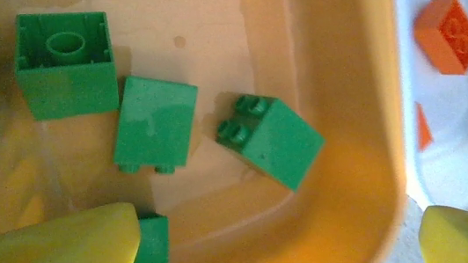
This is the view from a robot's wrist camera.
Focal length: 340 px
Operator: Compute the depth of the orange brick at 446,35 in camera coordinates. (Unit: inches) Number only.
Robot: 9.0
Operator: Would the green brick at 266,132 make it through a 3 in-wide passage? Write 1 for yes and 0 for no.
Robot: 1
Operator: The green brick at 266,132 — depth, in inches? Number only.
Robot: 6.3
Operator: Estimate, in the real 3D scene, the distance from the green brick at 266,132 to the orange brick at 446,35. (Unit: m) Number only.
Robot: 0.148
